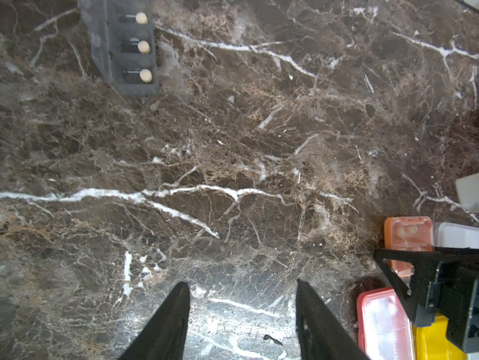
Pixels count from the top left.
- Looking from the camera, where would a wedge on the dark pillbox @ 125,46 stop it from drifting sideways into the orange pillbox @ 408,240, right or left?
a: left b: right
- b
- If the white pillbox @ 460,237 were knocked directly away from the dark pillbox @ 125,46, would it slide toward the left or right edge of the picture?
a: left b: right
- b
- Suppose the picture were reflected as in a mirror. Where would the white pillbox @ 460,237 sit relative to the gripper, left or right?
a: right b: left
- b
